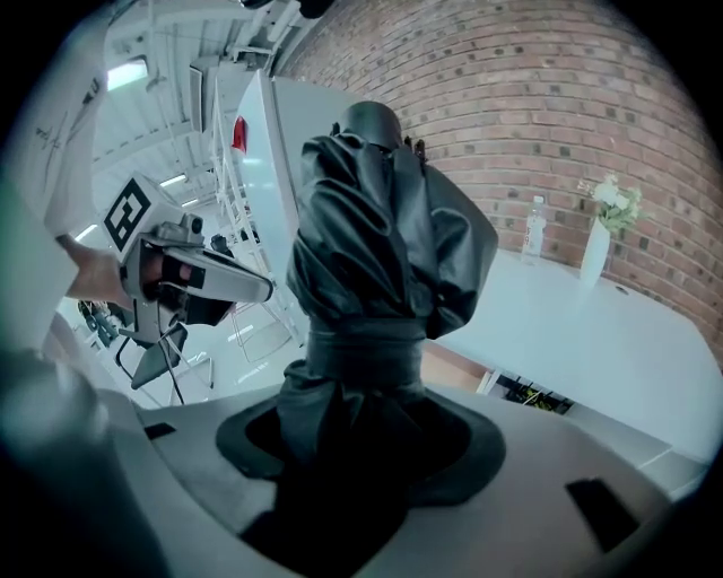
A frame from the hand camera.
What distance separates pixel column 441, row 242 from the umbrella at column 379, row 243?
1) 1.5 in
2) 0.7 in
1
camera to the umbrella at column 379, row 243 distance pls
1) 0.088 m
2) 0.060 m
1
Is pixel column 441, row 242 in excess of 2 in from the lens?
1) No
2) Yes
2
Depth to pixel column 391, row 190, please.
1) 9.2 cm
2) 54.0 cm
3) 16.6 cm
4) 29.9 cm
1
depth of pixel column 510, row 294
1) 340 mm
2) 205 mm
1
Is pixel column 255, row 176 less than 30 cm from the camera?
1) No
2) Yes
1
